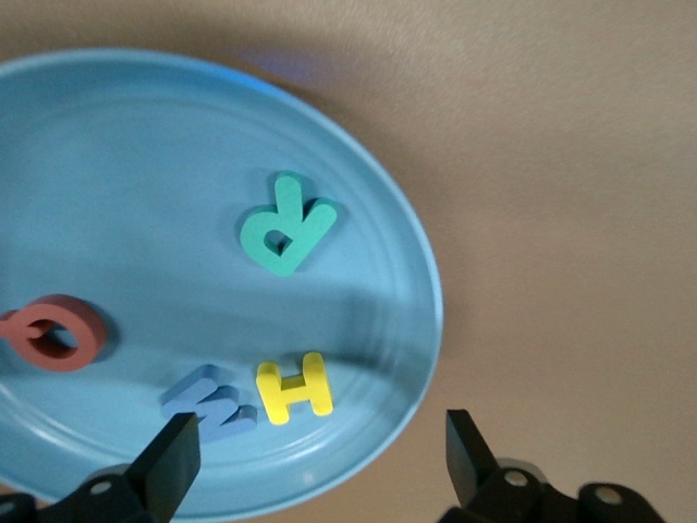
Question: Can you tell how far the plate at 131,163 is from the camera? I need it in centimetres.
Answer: 14.2 cm

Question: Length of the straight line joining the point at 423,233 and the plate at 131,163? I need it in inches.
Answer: 4.0 in

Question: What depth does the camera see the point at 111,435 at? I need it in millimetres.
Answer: 191 mm

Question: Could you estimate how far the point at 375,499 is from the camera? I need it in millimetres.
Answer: 239 mm

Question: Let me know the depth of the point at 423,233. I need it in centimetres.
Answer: 14.0 cm

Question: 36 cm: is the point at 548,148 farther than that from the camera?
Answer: no

